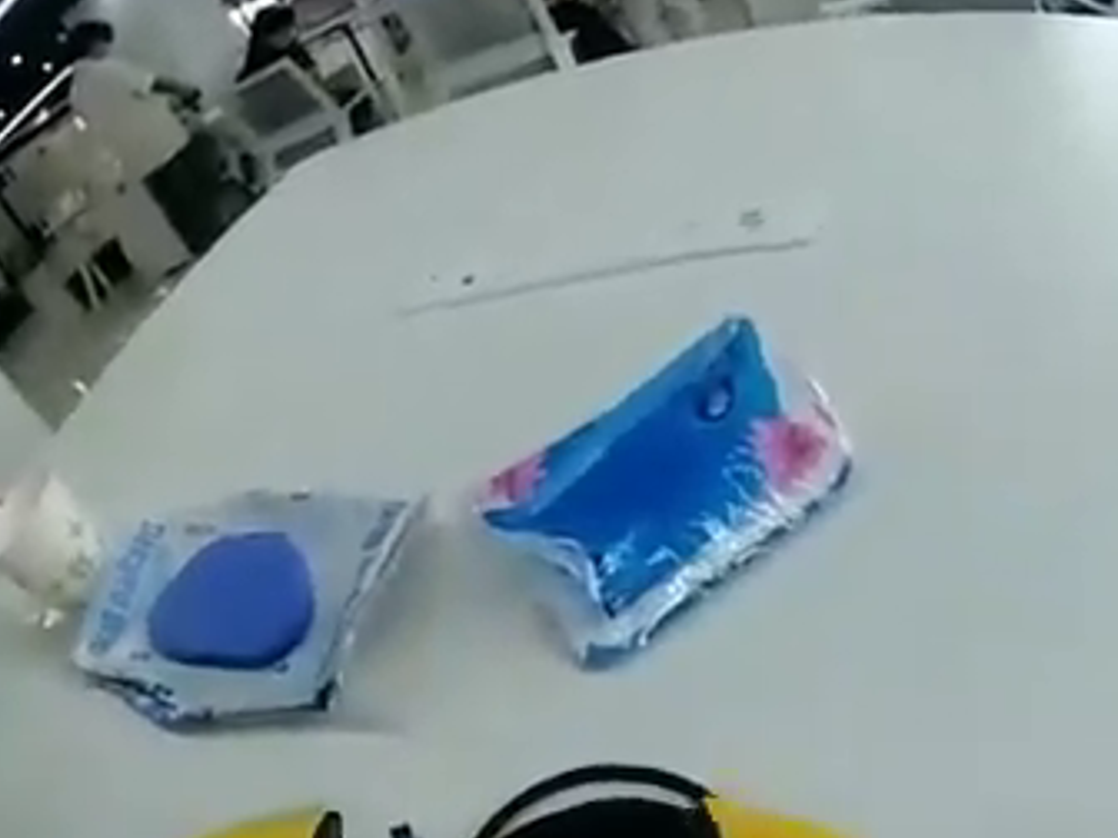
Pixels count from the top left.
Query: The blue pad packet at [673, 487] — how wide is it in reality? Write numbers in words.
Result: eight centimetres
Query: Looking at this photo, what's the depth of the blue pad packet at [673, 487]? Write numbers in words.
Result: twenty-six centimetres
